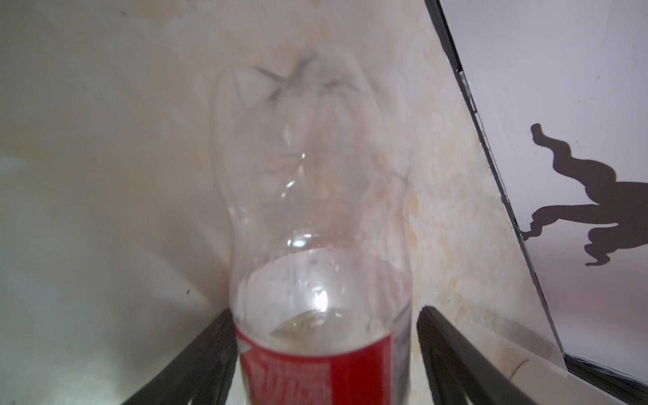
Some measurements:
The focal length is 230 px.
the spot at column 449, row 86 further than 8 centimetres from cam Yes.
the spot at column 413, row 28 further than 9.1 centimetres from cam Yes.
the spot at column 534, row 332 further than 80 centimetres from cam No.
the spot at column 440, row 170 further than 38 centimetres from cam No.
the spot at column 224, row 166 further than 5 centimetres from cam Yes.
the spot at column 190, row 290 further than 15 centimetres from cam No.
